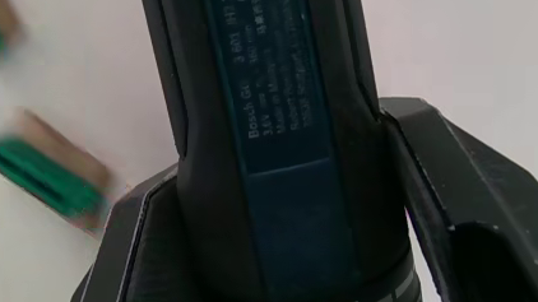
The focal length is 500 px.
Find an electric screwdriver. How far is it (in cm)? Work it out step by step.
Pixel: (292, 199)
Opposite edges: (166, 101), (370, 60)
Apparent size = √((370 − 166)² + (101 − 60)²) = 208 px
Actual size ≈ 3.0 cm
Distance from the camera = focal length × actual size / apparent size = 500 × 3.0 / 208 = 7.2 cm
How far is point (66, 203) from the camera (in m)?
0.18
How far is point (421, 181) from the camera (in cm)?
6.5
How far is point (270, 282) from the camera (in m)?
0.07
